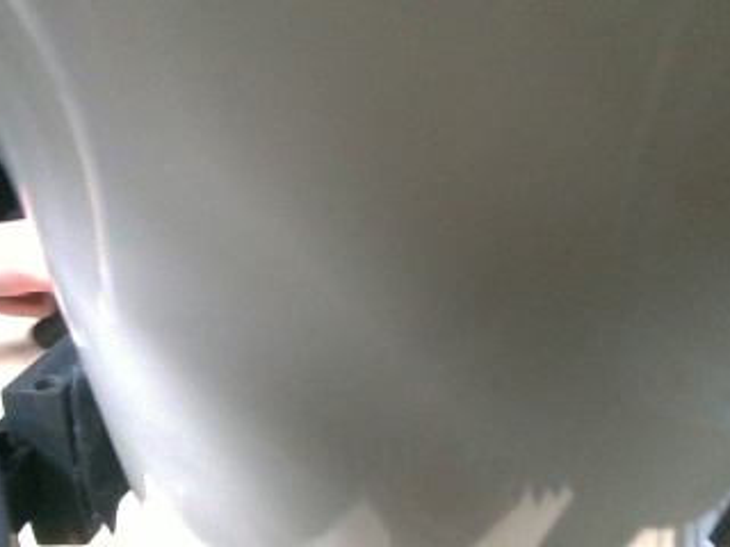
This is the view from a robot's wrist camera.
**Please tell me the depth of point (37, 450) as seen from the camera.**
Approximately 6.0 centimeters

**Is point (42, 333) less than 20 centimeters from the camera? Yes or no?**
No

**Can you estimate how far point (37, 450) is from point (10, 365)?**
Approximately 33.9 centimeters

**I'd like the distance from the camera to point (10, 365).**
Approximately 32.7 centimeters

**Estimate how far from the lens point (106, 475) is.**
Approximately 6.4 centimeters

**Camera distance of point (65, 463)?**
Approximately 6.0 centimeters

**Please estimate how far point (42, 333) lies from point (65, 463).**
Approximately 35.2 centimeters

